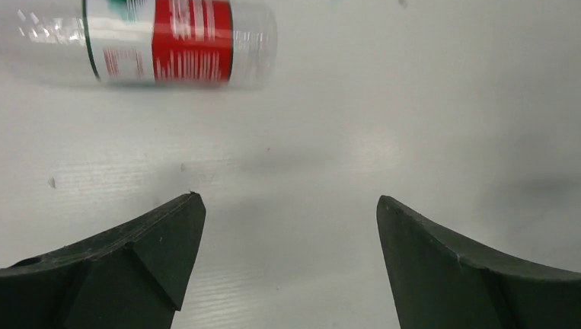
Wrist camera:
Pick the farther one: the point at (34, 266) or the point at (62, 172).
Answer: the point at (62, 172)
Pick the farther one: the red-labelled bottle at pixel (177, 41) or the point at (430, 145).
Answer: the point at (430, 145)
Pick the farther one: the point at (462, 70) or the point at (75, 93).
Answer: the point at (462, 70)
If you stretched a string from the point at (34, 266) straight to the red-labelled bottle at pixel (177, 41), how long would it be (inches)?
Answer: 7.4 inches
